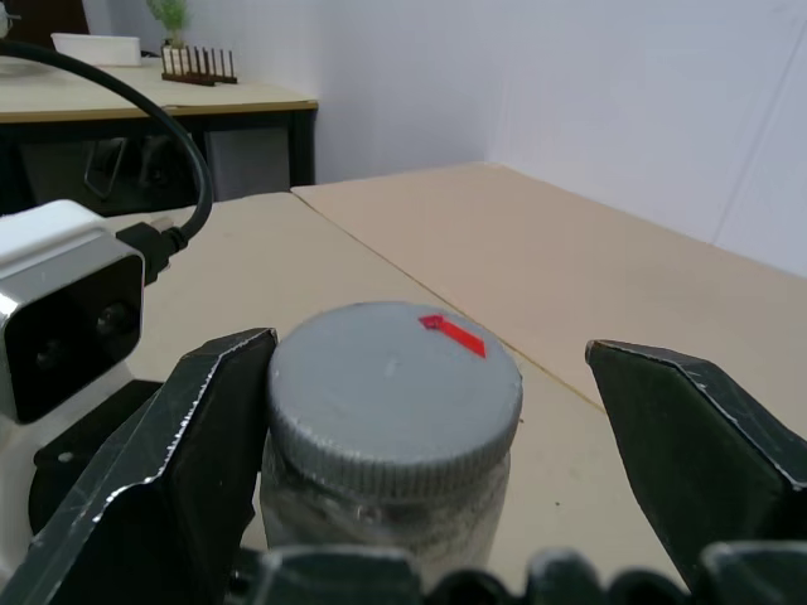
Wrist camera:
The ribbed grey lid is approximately 4.4 centimetres in width.
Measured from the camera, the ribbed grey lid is 7.7 centimetres away.
